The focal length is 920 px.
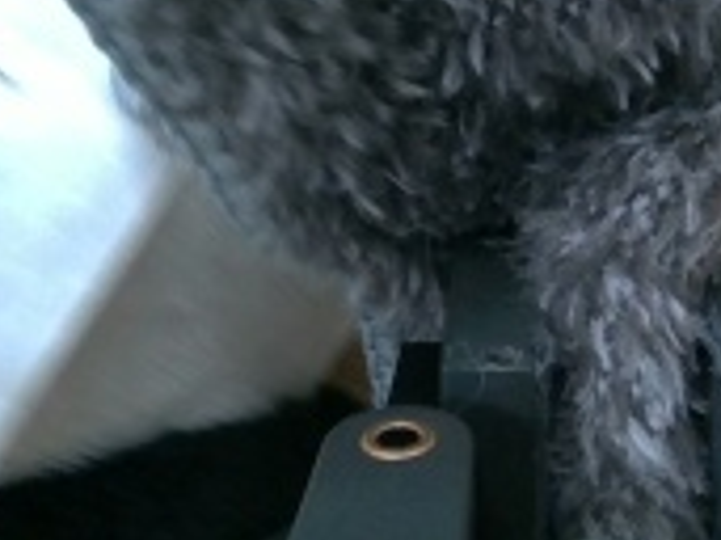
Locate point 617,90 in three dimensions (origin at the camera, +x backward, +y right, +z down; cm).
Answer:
(-8.8, 2.5, -1.8)

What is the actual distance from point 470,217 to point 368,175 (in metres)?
0.011

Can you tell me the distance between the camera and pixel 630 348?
0.261 feet

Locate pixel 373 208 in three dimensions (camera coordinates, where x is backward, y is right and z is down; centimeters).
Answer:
(-9.2, 0.2, -0.6)

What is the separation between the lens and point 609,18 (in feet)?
0.279

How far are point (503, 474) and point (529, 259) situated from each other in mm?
22

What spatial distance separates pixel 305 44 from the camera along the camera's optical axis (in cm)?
8.6

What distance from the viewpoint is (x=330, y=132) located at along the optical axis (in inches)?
3.52

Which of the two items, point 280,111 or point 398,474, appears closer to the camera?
point 398,474

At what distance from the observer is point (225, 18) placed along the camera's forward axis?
8.5 cm

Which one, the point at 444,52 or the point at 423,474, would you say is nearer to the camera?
the point at 423,474

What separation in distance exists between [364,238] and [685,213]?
32mm

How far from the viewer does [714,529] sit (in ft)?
0.251

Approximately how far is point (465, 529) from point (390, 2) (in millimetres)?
49

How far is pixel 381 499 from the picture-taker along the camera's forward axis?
0.213 feet

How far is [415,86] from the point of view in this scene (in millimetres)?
89

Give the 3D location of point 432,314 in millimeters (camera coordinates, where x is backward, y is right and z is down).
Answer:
(-93, 8, 4)

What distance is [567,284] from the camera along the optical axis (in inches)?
3.28

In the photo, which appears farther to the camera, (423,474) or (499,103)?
(499,103)

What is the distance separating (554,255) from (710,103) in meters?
0.022
